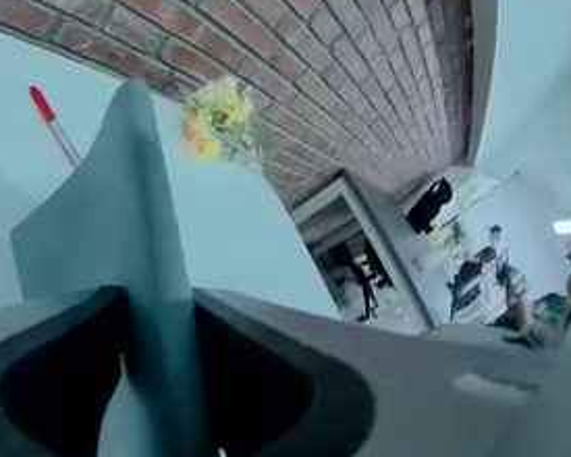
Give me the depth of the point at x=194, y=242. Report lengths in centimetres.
33.6 cm
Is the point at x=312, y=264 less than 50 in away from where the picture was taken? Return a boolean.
true
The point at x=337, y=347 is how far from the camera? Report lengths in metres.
0.085 m
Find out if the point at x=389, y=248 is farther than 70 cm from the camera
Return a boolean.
true
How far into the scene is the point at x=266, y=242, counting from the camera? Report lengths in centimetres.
47.5 cm
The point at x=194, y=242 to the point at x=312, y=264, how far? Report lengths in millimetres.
275 mm
